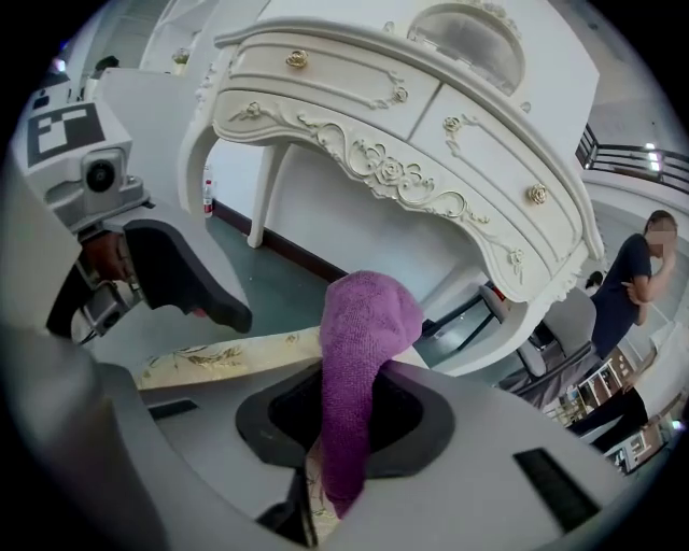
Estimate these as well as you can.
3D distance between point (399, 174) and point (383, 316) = 211 mm
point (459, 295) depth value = 716 mm
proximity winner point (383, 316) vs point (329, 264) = point (383, 316)
